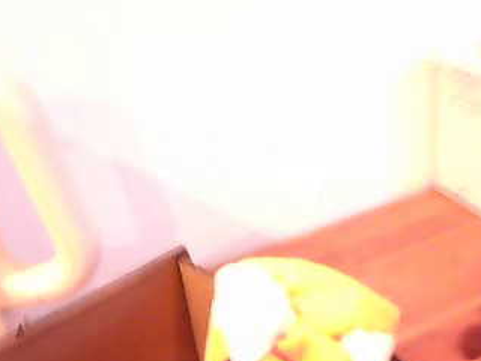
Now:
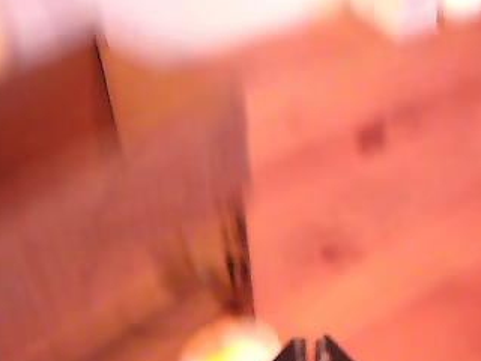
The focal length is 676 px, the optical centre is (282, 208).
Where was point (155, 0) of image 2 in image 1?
[241, 195]
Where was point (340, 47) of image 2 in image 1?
[431, 233]
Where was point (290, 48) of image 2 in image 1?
[378, 236]
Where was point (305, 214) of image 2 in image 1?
out of view
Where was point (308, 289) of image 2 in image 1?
out of view
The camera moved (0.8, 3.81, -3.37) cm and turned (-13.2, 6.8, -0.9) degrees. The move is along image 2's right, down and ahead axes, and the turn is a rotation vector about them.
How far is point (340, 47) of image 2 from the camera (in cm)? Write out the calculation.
Same point in image 1: (431, 233)
Lens distortion: small
Corrected for the turn = (431, 233) rotated by (13.2, -6.8, 0.9) degrees = (351, 78)
Shift in y = 78 - 47 = 31 px
Pixels from centre = 78 - 208 = -130 px
Depth = (focal length × move down - pixels from centre × move ahead) / shift = (676 × 3.81 - (-130) × (-3.37)) / 31 = (2575.56 - 438.1) / 31 = 2137.46 / 31 = 69.0 cm
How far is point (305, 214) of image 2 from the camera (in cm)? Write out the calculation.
Same point in image 1: out of view, so can't triangulate
Depth ≈ 50.9 cm
